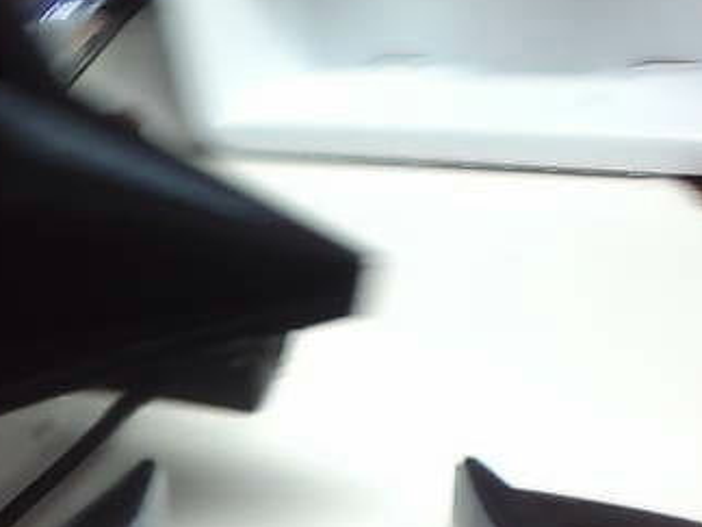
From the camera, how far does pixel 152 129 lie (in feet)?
1.45

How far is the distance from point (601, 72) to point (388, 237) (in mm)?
103

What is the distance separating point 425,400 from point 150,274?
16.4 centimetres

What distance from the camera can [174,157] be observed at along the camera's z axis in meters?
0.14

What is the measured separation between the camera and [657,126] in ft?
1.15

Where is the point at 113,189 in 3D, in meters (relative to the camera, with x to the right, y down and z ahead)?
(-0.031, -0.010, 0.126)

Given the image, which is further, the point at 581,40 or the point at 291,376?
the point at 581,40

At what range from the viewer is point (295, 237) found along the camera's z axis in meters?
0.13

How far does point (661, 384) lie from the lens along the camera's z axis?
0.28m

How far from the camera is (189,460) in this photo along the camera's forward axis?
0.879 feet

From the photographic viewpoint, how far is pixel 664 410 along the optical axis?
273 mm

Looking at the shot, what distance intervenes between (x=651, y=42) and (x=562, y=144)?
48 mm

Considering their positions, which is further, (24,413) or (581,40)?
(581,40)

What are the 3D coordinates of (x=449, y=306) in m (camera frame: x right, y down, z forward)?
(0.031, 0.014, 0.314)

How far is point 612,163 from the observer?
0.35 metres

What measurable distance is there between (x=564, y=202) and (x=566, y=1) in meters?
0.07

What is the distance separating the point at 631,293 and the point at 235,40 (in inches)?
6.88

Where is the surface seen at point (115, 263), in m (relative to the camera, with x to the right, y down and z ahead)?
(-0.031, 0.000, 0.129)

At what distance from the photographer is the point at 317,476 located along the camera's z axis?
263 mm

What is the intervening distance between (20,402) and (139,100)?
1.163 ft
